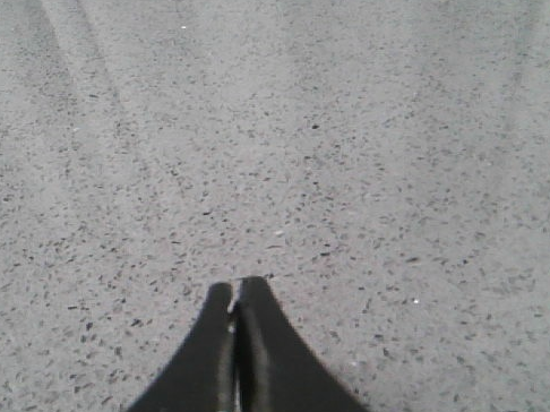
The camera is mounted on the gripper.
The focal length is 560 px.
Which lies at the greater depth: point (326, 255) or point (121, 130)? Point (121, 130)
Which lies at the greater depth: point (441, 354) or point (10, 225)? Point (10, 225)
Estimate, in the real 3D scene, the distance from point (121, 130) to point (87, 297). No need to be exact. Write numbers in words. One hundred six millimetres
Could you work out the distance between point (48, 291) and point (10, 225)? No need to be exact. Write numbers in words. Forty-five millimetres
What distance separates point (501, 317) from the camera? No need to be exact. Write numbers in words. One hundred seventy-one millimetres
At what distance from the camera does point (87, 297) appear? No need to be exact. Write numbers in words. One hundred eighty-five millimetres
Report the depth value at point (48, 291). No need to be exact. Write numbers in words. One hundred eighty-eight millimetres
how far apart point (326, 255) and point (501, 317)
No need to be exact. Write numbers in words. Fifty-five millimetres
